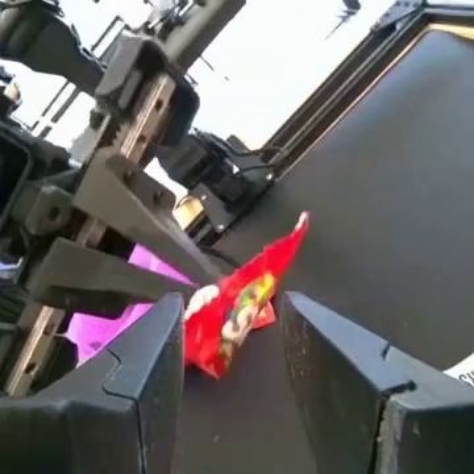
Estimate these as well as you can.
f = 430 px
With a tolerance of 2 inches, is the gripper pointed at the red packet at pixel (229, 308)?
Yes.
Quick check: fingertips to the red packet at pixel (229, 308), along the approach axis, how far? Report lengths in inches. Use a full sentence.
The forward distance from the fingertips along the gripper's axis to the red packet at pixel (229, 308) is 1.4 inches.
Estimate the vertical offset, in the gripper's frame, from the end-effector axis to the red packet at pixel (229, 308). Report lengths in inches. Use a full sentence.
The TCP, moving up or down in the gripper's frame to center on the red packet at pixel (229, 308), needs to go 0.8 inches down.
